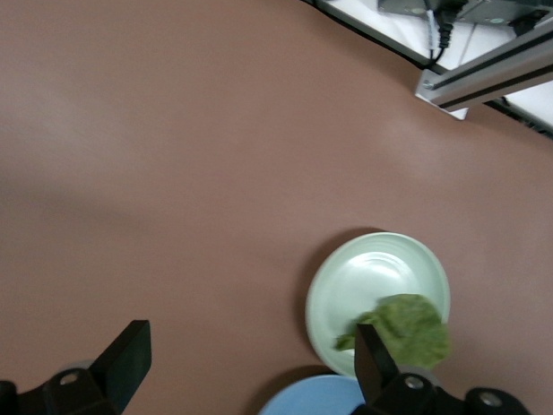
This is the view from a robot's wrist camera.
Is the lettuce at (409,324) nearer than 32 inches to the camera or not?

yes

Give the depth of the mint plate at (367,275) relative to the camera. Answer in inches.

18.3

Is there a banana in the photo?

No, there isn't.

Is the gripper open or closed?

The gripper is open.

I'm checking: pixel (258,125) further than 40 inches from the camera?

no

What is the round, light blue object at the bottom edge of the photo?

Part of a blue dish

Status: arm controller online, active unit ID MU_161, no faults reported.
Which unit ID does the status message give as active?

The active unit ID is MU_161.

